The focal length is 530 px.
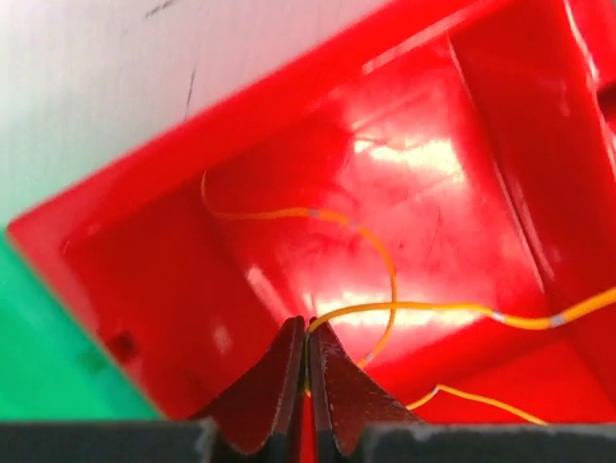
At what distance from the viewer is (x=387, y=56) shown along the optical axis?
94 mm

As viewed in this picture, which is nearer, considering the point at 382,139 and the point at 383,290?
the point at 382,139

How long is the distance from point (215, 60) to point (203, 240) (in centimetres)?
5.6

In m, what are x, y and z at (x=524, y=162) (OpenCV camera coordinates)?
(0.062, -0.020, 0.151)

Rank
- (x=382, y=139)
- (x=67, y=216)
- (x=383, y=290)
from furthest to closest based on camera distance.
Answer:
(x=383, y=290), (x=382, y=139), (x=67, y=216)

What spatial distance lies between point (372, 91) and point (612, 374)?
0.118 meters

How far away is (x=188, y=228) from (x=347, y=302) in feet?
0.221

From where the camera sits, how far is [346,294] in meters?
0.196

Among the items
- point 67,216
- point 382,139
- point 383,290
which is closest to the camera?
point 67,216

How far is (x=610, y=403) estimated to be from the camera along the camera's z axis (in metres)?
0.178

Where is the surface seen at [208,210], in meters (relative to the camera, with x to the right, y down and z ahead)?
(-0.034, -0.007, 0.180)

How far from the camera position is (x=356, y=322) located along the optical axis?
201mm

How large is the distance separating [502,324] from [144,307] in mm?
143

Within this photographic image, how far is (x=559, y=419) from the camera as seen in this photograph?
183 millimetres

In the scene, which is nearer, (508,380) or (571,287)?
(571,287)

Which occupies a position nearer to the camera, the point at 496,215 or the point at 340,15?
the point at 340,15

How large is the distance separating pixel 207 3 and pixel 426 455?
0.515 feet

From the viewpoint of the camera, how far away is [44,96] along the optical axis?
0.169 m

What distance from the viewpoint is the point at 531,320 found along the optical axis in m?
0.200

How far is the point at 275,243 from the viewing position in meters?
0.187

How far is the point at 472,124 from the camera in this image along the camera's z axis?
173 millimetres

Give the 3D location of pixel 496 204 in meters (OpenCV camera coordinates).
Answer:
(0.066, -0.009, 0.184)
